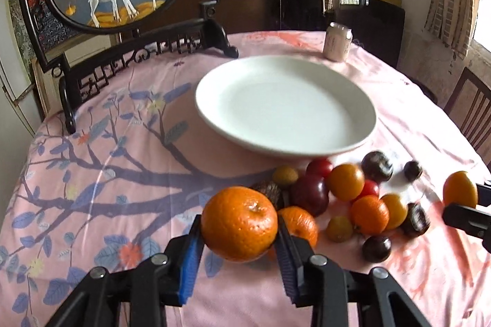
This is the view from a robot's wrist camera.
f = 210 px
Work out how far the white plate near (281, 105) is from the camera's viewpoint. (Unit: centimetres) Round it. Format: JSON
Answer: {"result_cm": 30}
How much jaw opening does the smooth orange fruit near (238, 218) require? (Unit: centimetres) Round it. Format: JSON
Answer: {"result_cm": 4}
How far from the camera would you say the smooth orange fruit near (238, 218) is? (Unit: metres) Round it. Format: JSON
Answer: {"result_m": 0.09}
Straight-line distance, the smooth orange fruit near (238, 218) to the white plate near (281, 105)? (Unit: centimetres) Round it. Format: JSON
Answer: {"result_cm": 24}
